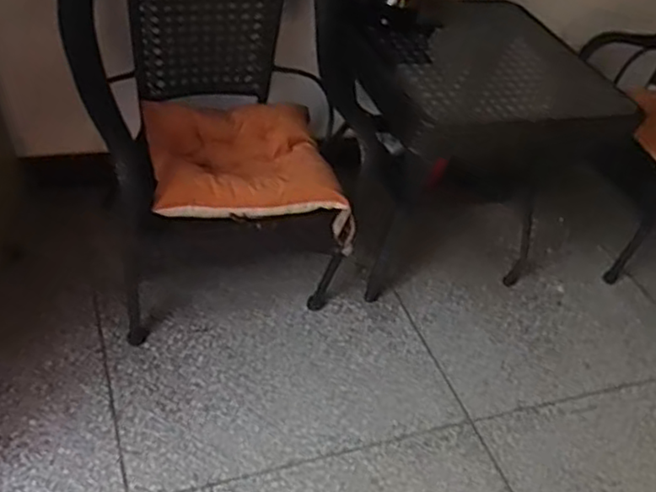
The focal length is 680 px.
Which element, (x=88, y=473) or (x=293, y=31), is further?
(x=293, y=31)

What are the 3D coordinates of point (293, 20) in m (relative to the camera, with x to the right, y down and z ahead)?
(-0.092, -0.591, 1.754)

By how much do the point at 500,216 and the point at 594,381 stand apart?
528 mm

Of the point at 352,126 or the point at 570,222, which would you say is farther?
the point at 570,222

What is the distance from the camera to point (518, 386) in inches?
72.07

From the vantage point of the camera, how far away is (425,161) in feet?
5.489

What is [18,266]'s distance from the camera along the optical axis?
159.1 centimetres

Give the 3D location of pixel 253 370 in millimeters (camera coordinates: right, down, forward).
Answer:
(-186, 309, 1675)

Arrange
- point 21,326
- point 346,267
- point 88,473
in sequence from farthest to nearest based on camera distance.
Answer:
point 346,267, point 21,326, point 88,473

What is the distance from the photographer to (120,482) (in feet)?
4.602

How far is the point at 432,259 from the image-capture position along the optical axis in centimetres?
210.0

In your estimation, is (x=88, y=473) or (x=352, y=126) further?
(x=352, y=126)

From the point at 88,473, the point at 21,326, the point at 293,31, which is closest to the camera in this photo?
the point at 88,473

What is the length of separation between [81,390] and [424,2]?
1253 millimetres

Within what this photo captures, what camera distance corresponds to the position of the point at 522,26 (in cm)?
201.4

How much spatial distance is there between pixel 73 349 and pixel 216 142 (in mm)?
610

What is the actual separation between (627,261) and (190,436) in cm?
145.5

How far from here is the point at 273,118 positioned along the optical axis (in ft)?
5.491

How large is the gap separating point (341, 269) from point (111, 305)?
64.1 centimetres

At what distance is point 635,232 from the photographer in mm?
2094

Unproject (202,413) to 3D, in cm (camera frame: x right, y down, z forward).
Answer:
(-29.1, 38.7, 156.2)

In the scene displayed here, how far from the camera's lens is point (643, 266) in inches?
86.44

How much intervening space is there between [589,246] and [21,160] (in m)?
1.712
